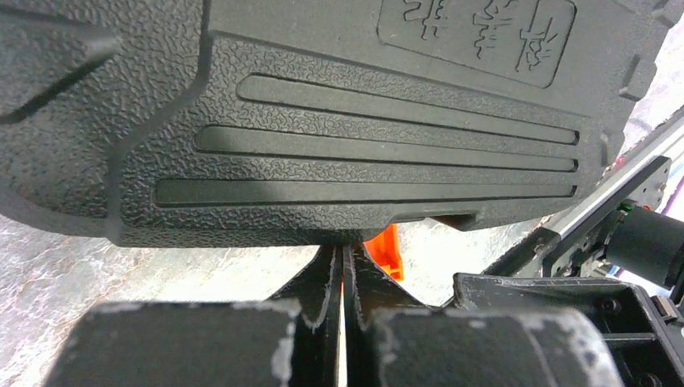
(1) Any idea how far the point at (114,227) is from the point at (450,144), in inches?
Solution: roughly 3.9 in
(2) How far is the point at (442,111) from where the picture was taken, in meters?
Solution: roughly 0.114 m
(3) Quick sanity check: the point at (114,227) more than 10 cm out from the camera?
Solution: no
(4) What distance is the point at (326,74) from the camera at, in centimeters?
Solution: roughly 9.0 cm
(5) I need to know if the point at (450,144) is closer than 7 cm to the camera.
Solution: no
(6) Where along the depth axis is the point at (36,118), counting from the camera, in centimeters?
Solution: roughly 6.3 cm
